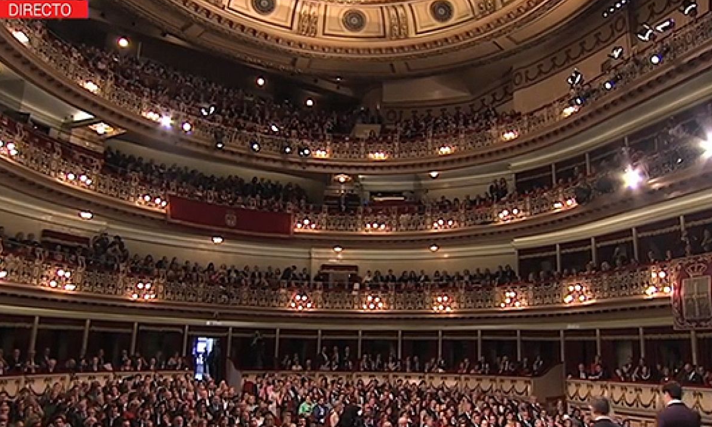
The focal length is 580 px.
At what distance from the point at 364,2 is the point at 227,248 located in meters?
10.0

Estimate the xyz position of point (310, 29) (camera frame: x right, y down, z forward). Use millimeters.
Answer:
(-1582, -6596, 21188)

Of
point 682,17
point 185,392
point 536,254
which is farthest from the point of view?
point 536,254

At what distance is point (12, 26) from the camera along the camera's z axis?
44.5 ft

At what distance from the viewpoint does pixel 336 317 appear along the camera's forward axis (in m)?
19.8

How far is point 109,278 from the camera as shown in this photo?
15.7 m

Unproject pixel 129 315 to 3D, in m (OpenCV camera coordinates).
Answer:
(-6.70, 3.06, 17.72)

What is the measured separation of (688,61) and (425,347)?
12252mm

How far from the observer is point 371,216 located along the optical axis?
20594 mm

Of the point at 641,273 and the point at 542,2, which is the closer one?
the point at 641,273

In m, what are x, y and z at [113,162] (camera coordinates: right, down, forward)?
(-7.50, -1.58, 18.71)

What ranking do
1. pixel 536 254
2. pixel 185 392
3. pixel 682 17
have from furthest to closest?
pixel 536 254 → pixel 682 17 → pixel 185 392

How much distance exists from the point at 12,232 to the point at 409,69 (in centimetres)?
1450

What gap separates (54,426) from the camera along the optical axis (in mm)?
8265

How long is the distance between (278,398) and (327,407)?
5.29 feet

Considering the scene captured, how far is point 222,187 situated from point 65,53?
6.79 meters

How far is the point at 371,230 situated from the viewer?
67.1ft

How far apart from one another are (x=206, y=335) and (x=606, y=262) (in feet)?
42.6

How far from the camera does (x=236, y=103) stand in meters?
22.2

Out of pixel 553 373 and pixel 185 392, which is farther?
pixel 553 373

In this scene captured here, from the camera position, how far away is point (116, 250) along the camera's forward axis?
58.1 ft

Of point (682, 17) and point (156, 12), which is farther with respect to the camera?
point (156, 12)

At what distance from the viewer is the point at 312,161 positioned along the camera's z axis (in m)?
21.2
